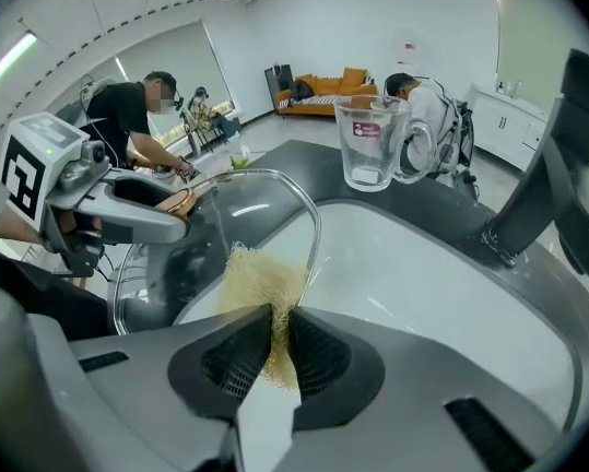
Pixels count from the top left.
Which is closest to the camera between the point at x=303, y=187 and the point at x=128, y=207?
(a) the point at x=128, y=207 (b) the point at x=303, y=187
(a) the point at x=128, y=207
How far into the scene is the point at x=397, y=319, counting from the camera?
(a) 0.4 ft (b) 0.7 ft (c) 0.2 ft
(a) 0.4 ft
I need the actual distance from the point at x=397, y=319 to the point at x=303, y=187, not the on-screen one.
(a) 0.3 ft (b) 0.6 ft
(b) 0.6 ft
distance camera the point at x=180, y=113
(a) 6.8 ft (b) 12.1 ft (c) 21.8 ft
(a) 6.8 ft
